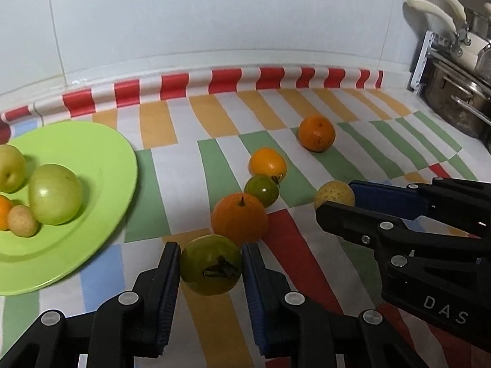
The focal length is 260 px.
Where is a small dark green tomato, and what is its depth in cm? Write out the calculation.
Location: (261, 190)
Edge pixels: (249, 179), (277, 199)
Size in the image = sqrt((277 - 249)^2 + (199 - 179)^2) = 34 px
Physical size ≈ 2.8 cm
Depth = focal length * physical size / size in the image = 260 * 2.8 / 34 = 21.4 cm
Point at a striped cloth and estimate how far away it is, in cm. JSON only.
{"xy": [300, 166], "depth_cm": 26.1}
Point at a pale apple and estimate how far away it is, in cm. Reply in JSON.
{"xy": [4, 167], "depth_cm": 19.8}
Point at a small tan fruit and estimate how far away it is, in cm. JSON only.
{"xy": [22, 220], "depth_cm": 17.2}
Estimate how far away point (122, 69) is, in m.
0.328
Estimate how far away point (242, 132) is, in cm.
30.2
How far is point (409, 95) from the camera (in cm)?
45.6
